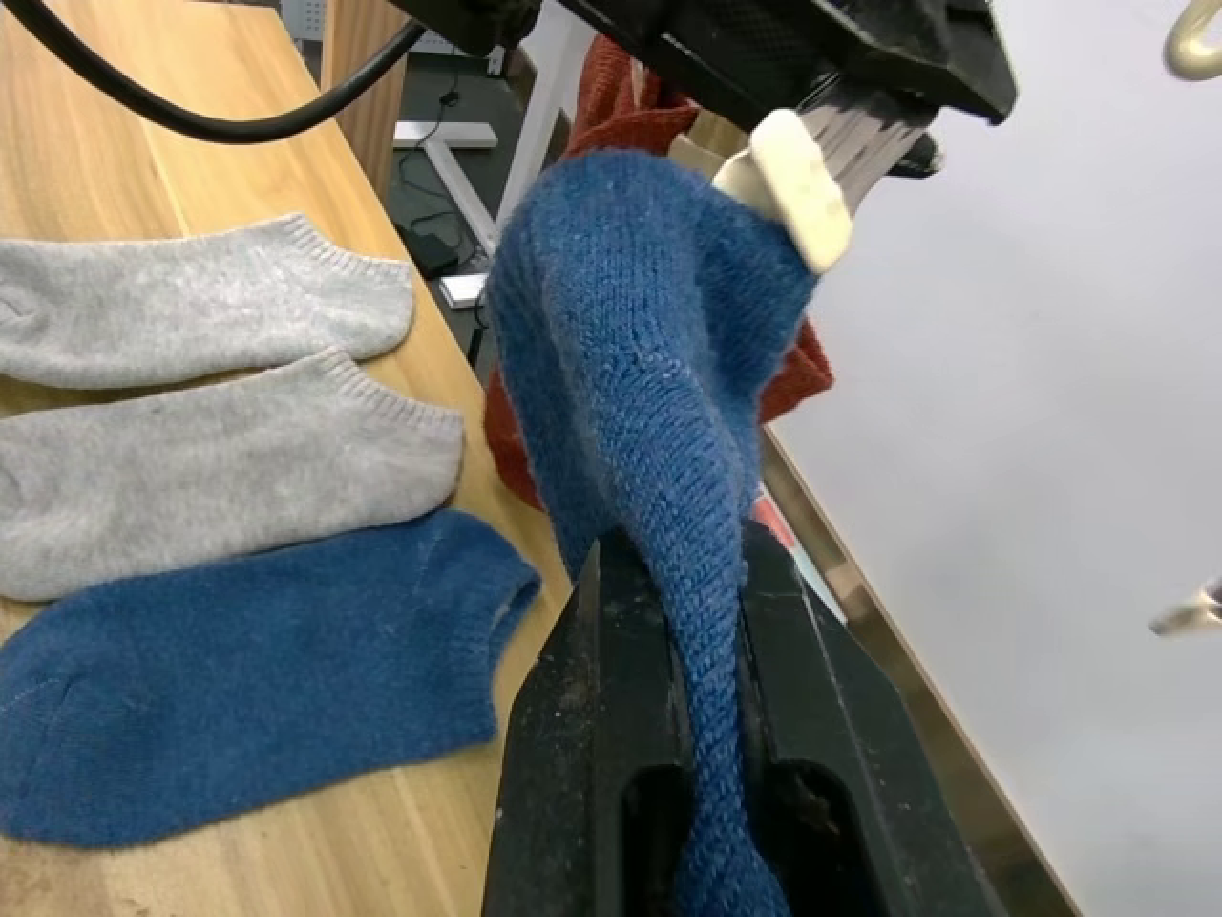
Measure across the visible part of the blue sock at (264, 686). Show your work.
Physical size ≈ 8.3 cm
Endpoints: (237, 559), (288, 793)
Size in the image = sqrt((288 - 237)^2 + (793 - 559)^2) = 239 px
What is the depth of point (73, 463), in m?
0.262
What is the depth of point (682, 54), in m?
0.125
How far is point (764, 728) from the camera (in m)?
0.062
